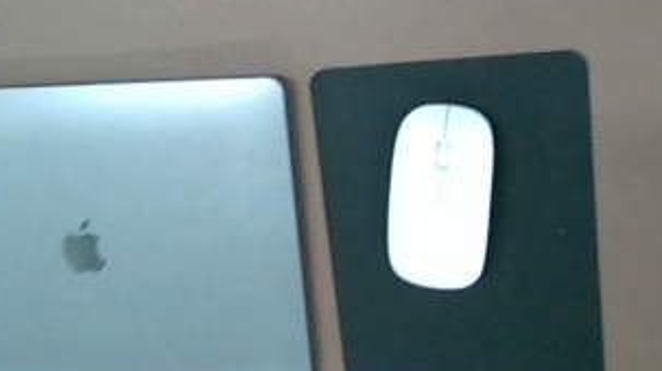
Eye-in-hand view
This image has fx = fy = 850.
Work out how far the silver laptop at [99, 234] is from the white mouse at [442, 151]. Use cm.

23.7 cm

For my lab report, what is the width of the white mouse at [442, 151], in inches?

2.3 in

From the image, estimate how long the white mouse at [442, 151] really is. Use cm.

11.0 cm

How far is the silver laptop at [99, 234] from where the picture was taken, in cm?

55.9 cm

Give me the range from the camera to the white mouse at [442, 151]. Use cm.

49.4 cm

